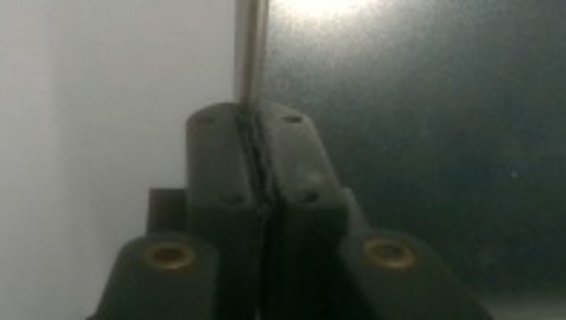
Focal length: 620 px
In camera coordinates, the surface at x=235, y=298 has a depth of 8 cm.
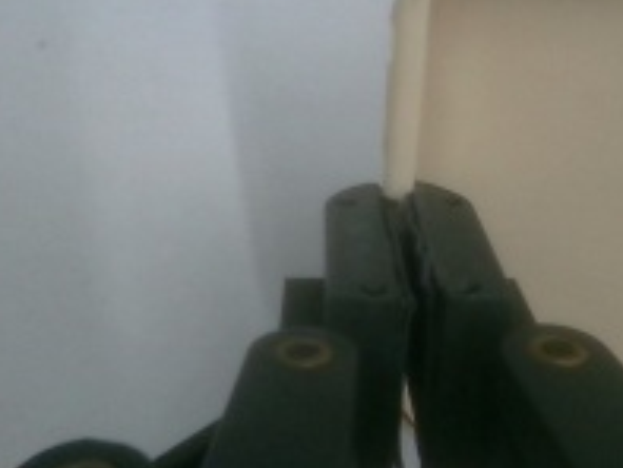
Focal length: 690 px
In camera coordinates, the surface at x=450, y=17 has a depth of 12 cm.
